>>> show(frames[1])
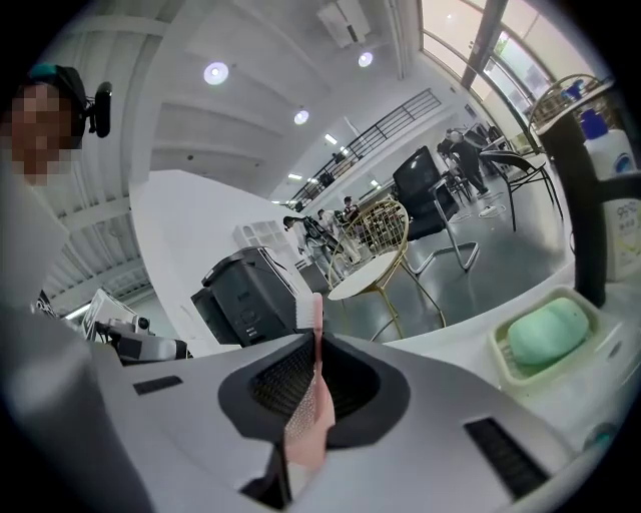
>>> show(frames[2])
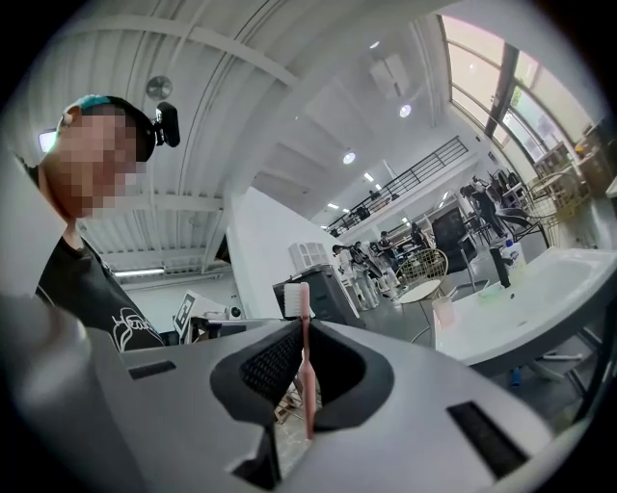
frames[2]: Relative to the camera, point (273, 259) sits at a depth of 272 cm.
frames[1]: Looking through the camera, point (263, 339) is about 107 cm away.
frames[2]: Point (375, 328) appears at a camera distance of 170 cm.
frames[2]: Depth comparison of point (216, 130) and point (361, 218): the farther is point (361, 218).
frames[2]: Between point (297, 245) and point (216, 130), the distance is 244 cm.
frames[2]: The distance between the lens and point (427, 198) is 474 cm.
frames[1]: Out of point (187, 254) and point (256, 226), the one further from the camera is point (256, 226).
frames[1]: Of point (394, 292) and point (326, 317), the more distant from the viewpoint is point (326, 317).
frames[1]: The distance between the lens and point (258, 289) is 110 cm.
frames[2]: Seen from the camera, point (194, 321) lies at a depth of 16 cm.
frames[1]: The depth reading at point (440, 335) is 16 cm.
